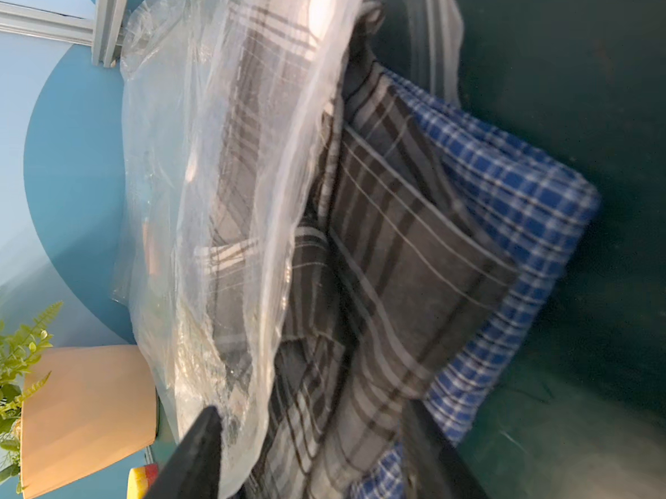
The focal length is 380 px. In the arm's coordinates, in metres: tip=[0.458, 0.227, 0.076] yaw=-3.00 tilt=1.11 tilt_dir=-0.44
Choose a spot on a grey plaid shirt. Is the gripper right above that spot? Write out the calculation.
Grey plaid shirt: at (401, 276)
Where the gripper would land: (388, 412)
Error right in the image ≈ 0.006 m
Error up in the image ≈ 0.036 m
Image right, in the arm's axes = (cos(yaw), sin(yaw)) = (cos(-3.00), sin(-3.00)) = (-0.990, -0.141)
Image up, in the arm's axes = (-sin(yaw), cos(yaw)) = (0.141, -0.990)
Move = error right * image right + error up * image up = 0.006 * (-0.990, -0.141) + 0.036 * (0.141, -0.990) = (-0.001, -0.036) m
New position = tip + move = (0.458, 0.227) + (-0.001, -0.036) = (0.457, 0.191) m
Distance to move = sqrt((-0.001)^2 + (-0.036)^2) = 0.036 m
Lined up (within 0.02 m)? 0.036 >= 0.02, so no
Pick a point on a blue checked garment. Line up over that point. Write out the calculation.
Blue checked garment: at (533, 203)
Where the gripper would land: (388, 412)
Error right in the image ≈ 0.034 m
Error up in the image ≈ 0.055 m
Image right, in the arm's axes = (cos(yaw), sin(yaw)) = (cos(-3.00), sin(-3.00)) = (-0.990, -0.141)
Image up, in the arm's axes = (-sin(yaw), cos(yaw)) = (0.141, -0.990)
Move = error right * image right + error up * image up = 0.034 * (-0.990, -0.141) + 0.055 * (0.141, -0.990) = (-0.026, -0.059) m
New position = tip + move = (0.458, 0.227) + (-0.026, -0.059) = (0.432, 0.168) m
Distance to move = sqrt((-0.026)^2 + (-0.059)^2) = 0.064 m
Lined up before moving (within 0.02 m)? 0.064 >= 0.02, so no
